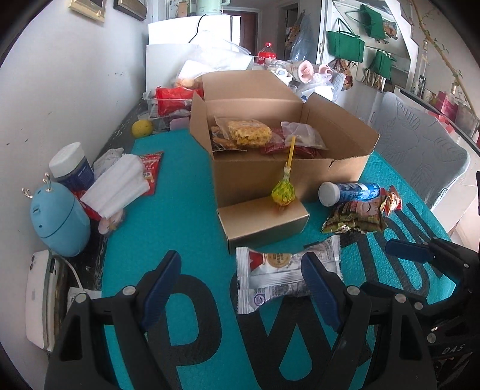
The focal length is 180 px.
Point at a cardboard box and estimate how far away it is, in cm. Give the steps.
Position in the image: (254, 224)
Edges: (259, 198), (270, 242)
Span in pixels = sqrt((270 - 259)**2 + (242 - 198)**2) = 45 px
Actual span ~ 5.2 cm
Distance = focal length * actual span / span in pixels = 180 * 5.2 / 45 = 20.8 cm
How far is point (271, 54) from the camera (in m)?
0.672
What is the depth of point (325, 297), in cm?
7.2
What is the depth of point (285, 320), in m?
0.155
